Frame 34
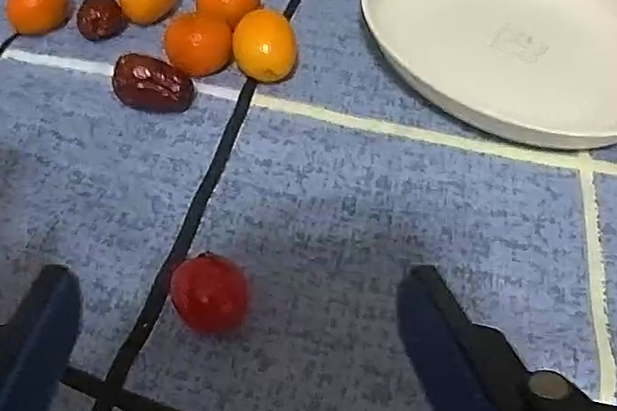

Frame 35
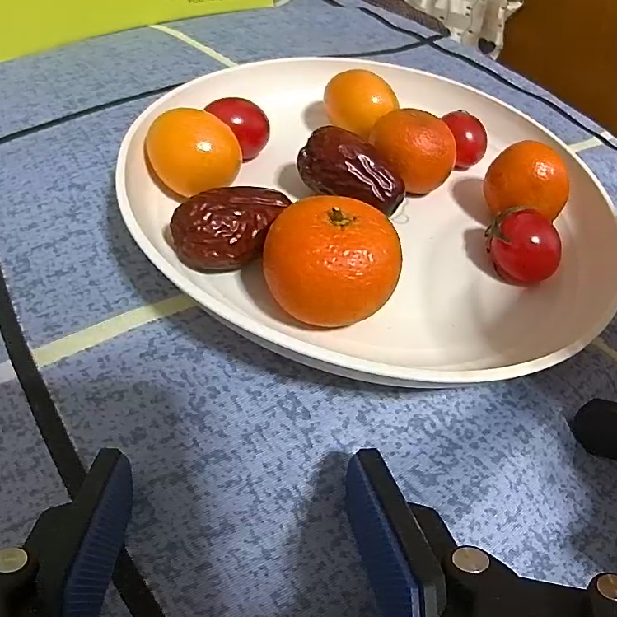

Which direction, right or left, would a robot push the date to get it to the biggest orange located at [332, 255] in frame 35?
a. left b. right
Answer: b
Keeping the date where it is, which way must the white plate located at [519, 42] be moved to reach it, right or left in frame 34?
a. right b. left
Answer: b
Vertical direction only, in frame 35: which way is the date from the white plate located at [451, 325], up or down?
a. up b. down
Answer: a
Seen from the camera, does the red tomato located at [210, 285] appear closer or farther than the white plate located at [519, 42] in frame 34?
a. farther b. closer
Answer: b
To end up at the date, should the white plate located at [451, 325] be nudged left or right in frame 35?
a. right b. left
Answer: b
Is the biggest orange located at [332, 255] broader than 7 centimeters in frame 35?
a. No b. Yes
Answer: a
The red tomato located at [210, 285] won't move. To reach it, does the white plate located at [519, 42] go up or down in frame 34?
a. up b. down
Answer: b
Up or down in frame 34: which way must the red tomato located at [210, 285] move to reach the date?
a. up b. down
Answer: a
